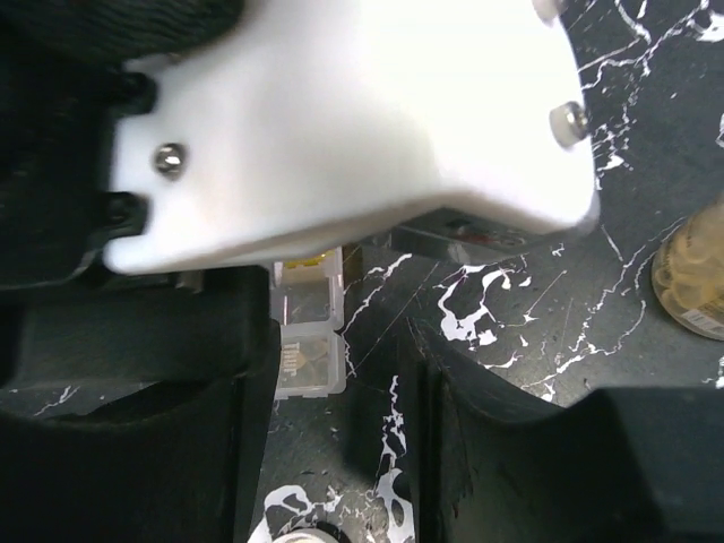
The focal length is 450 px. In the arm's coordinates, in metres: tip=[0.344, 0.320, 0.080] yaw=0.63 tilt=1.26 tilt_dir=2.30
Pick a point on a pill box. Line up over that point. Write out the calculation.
Pill box: at (306, 345)
Going straight down, the gripper lands at: (338, 325)
Gap right in the image ≈ -0.025 m
Gap up in the image ≈ 0.002 m
Image right, in the arm's axes = (cos(yaw), sin(yaw)) = (cos(0.63), sin(0.63)) = (0.808, 0.589)
Image up, in the arm's axes = (-sin(yaw), cos(yaw)) = (-0.589, 0.808)
Move = gap right × image right + gap up × image up = -0.025 × (0.808, 0.589) + 0.002 × (-0.589, 0.808) = (-0.021, -0.013) m
Target = tip + move = (0.344, 0.320) + (-0.021, -0.013) = (0.323, 0.307) m
Distance to move = √((-0.021)² + (-0.013)²) = 0.025 m
Lined up already (within 0.02 m)? 0.025 ≥ 0.02, so no
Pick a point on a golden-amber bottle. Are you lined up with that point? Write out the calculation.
Golden-amber bottle: at (690, 283)
Going straight down, the gripper lands at: (338, 325)
Gap right in the image ≈ 0.121 m
Gap up in the image ≈ 0.015 m
Image right, in the arm's axes = (cos(yaw), sin(yaw)) = (cos(0.63), sin(0.63)) = (0.808, 0.589)
Image up, in the arm's axes = (-sin(yaw), cos(yaw)) = (-0.589, 0.808)
Move = gap right × image right + gap up × image up = 0.121 × (0.808, 0.589) + 0.015 × (-0.589, 0.808) = (0.089, 0.083) m
Target = tip + move = (0.344, 0.320) + (0.089, 0.083) = (0.433, 0.403) m
Distance to move = √(0.089² + 0.083²) = 0.122 m
Lined up (within 0.02 m)? 0.122 ≥ 0.02, so no
